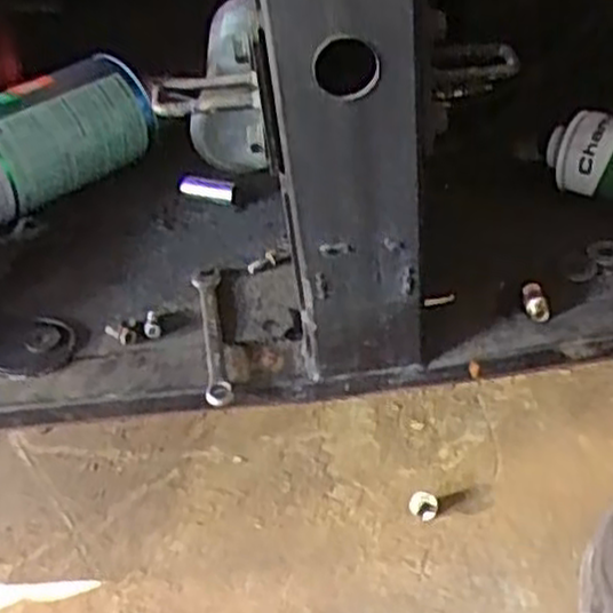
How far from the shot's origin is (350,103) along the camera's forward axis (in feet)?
1.36

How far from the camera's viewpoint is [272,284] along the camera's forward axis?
0.63 metres

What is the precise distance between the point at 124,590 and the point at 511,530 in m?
0.40

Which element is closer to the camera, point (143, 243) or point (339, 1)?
point (339, 1)

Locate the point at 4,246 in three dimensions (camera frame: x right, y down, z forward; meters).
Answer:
(-0.214, -0.042, 0.648)

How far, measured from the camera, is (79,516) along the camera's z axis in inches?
37.58

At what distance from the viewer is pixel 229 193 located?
70.5 centimetres

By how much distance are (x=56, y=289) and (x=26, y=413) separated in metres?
0.11

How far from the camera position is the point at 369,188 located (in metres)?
0.45

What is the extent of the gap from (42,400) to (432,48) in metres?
0.32

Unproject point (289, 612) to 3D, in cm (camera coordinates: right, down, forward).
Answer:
(-1.6, 29.7, 84.3)

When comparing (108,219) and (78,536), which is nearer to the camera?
(108,219)

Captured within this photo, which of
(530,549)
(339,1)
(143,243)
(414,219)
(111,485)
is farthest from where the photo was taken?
(111,485)

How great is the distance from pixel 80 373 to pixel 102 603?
39.6cm

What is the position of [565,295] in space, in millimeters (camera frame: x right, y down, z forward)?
(177, -8, 582)

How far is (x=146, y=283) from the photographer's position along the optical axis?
64.3 cm

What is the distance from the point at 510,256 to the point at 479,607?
394mm

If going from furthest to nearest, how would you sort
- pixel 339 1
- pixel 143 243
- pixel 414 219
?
1. pixel 143 243
2. pixel 414 219
3. pixel 339 1

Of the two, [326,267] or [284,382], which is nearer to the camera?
[326,267]

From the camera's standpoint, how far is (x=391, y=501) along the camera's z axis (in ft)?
3.05

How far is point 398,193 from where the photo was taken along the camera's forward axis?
45.3cm

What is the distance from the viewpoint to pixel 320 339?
0.53m

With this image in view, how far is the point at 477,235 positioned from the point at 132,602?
51.9 centimetres
